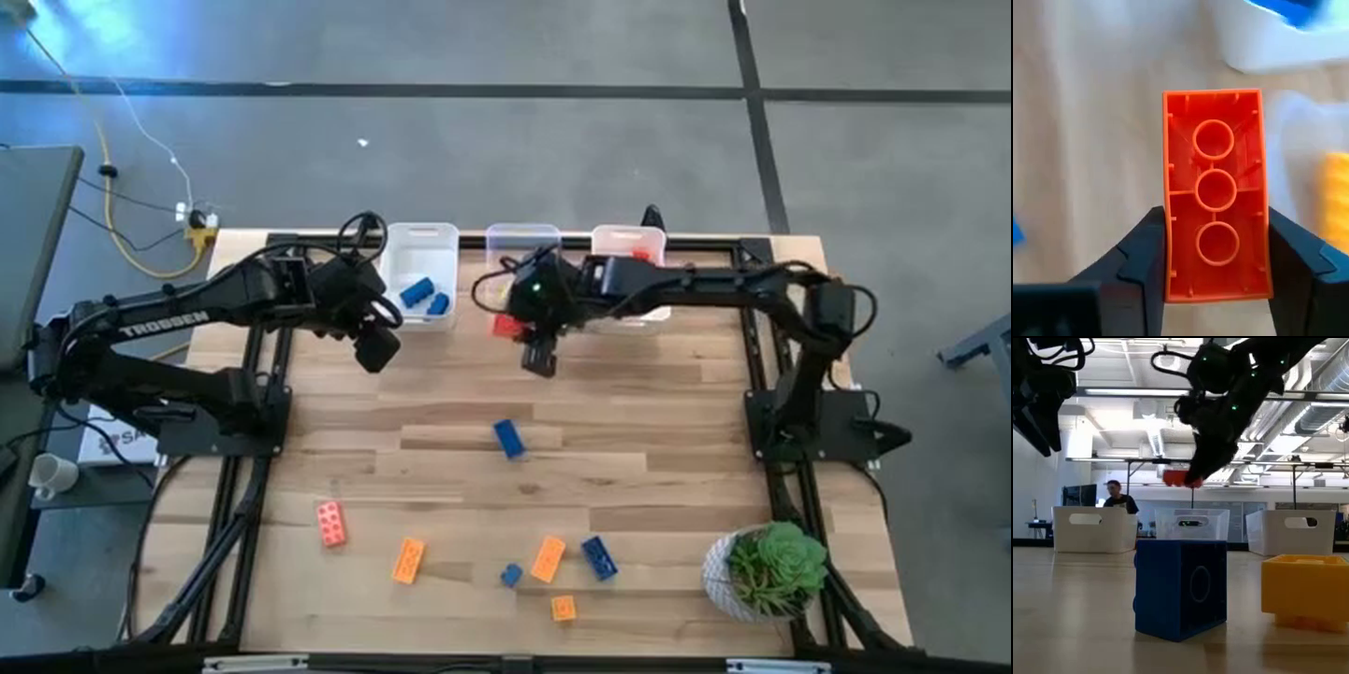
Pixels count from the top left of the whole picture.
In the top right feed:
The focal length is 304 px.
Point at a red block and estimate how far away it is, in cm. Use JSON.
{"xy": [1212, 187], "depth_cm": 9.5}
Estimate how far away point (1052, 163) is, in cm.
23.0
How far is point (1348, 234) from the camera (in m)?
0.203
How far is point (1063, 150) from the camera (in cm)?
23.3
